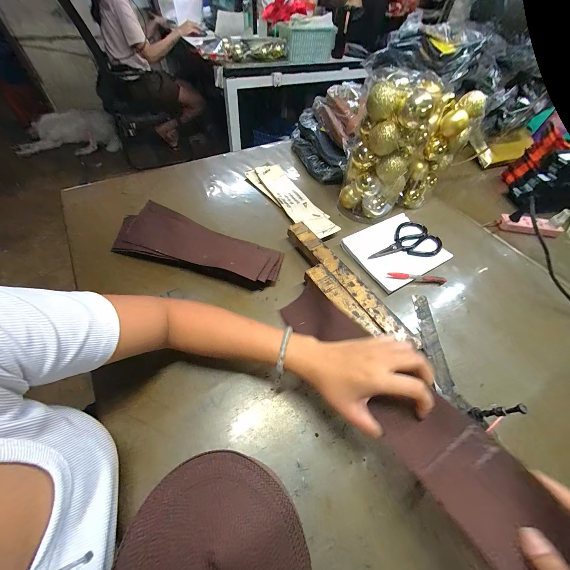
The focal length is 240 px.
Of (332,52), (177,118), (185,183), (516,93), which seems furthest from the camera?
(177,118)

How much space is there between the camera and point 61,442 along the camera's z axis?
204 millimetres

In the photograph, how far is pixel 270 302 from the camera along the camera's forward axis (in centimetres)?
44.8

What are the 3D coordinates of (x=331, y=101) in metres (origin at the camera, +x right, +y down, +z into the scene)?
(0.125, -0.488, 0.649)

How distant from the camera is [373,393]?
25.0cm

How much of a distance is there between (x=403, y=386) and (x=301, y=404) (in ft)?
0.53

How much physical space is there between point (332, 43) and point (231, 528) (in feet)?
5.77

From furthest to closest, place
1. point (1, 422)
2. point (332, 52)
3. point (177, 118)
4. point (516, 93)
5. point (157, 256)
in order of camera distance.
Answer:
point (177, 118) > point (332, 52) > point (516, 93) > point (157, 256) > point (1, 422)

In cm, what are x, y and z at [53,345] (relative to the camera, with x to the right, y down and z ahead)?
(-18.9, 4.9, 19.9)

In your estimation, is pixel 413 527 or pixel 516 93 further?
pixel 516 93

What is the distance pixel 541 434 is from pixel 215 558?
45.3 cm

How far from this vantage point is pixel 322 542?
274mm

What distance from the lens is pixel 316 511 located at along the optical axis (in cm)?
28.8

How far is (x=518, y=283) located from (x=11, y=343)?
784 millimetres

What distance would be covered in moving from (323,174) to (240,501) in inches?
26.64

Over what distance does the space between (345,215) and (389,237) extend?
0.418 ft

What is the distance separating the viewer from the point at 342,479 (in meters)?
0.31

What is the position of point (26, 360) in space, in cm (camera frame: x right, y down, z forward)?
(-19.2, 5.6, 18.1)

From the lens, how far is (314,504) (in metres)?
0.29

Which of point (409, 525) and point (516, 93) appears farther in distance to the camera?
point (516, 93)

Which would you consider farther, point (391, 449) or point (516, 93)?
point (516, 93)

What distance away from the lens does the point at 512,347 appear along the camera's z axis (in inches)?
17.10

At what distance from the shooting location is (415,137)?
448 mm
